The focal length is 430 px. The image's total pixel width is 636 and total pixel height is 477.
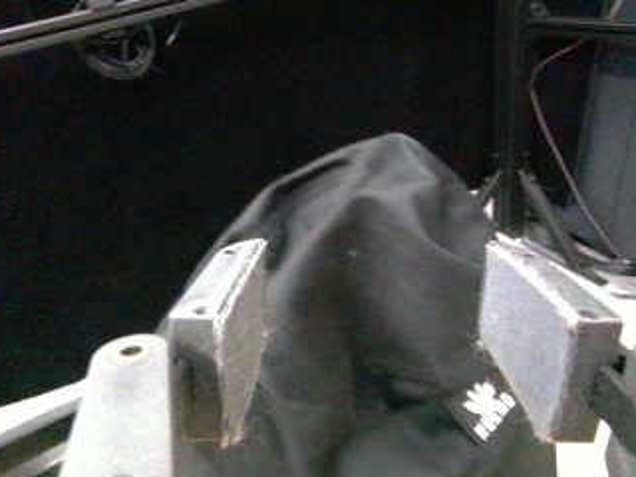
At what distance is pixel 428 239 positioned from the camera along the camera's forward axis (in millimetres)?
185

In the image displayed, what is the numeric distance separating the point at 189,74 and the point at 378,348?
896 mm

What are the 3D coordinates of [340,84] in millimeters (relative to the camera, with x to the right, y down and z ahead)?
(59, -389, 1088)

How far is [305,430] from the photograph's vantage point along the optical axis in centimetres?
16.1

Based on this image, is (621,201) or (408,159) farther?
(621,201)

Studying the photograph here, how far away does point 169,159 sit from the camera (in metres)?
1.012

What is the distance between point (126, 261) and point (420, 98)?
0.891 meters

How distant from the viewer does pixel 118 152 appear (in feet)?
3.142

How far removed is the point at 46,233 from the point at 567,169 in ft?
4.650

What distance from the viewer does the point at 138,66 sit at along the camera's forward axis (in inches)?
34.45

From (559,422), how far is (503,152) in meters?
1.399

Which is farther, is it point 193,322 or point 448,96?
point 448,96

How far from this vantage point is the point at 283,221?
225mm

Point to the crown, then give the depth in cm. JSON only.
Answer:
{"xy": [378, 229], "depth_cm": 18.7}

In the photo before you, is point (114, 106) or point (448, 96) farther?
point (448, 96)

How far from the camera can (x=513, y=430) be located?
0.209 metres

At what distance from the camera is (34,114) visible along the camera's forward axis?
0.865 metres

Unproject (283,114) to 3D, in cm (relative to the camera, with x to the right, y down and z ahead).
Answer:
(-8.4, -30.6, 106.7)
